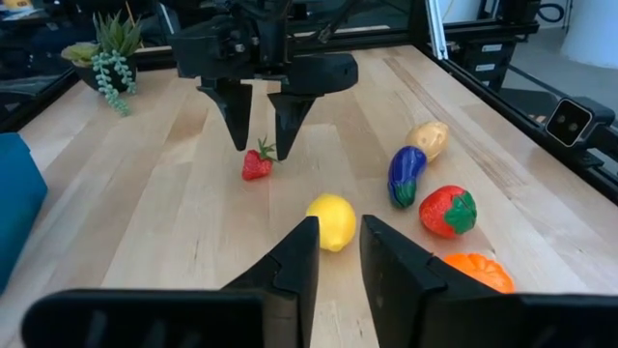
### Is the spot at pixel 529,223 at a shallower depth than the spot at pixel 583,100? Reply YES or NO.
YES.

### Can you tell if the spot at pixel 446,71 is more than 40 centimeters away from the camera? Reply YES or NO.
YES.

### For this image, determine the depth of the spot at pixel 528,68. No need to be exact.
245 centimeters.

### What depth does the camera see the spot at pixel 180,147 at? No need to be exact.
41 centimeters.

